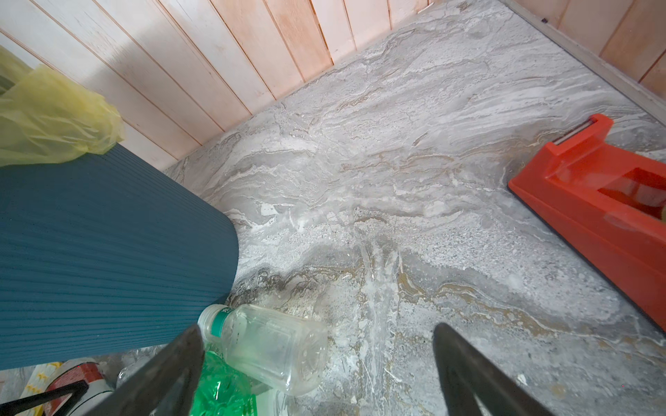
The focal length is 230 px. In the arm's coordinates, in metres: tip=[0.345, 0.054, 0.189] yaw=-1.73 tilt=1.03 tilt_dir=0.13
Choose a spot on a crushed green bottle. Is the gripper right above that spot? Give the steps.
Crushed green bottle: pixel (223, 395)
Spot straight below the gripper: (389, 336)
Gap right in the image ≈ -0.141 m
Gap up in the image ≈ -0.043 m
Image right, in the arm's axes = (cos(yaw), sin(yaw)) = (cos(-1.73), sin(-1.73)) = (-0.159, -0.987)
Image up, in the arm's axes = (-sin(yaw), cos(yaw)) = (0.987, -0.159)
Move = gap right · image right + gap up · image up = -0.141 · (-0.159, -0.987) + (-0.043) · (0.987, -0.159) = (-0.020, 0.146) m
New position = tip + move = (0.345, 0.054) + (-0.020, 0.146) = (0.325, 0.200) m
Length of the move = √((-0.020)² + 0.146²) = 0.147 m
Lined up (within 0.02 m)? 0.147 ≥ 0.02, so no
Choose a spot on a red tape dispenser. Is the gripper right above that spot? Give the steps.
Red tape dispenser: pixel (593, 188)
Spot straight below the gripper: (389, 336)
Gap right in the image ≈ 0.170 m
Gap up in the image ≈ 0.089 m
Image right, in the arm's axes = (cos(yaw), sin(yaw)) = (cos(-1.73), sin(-1.73)) = (-0.159, -0.987)
Image up, in the arm's axes = (-sin(yaw), cos(yaw)) = (0.987, -0.159)
Move = gap right · image right + gap up · image up = 0.170 · (-0.159, -0.987) + 0.089 · (0.987, -0.159) = (0.061, -0.182) m
New position = tip + move = (0.345, 0.054) + (0.061, -0.182) = (0.406, -0.128) m
Length of the move = √(0.061² + (-0.182)²) = 0.192 m
Lined up (within 0.02 m)? 0.192 ≥ 0.02, so no
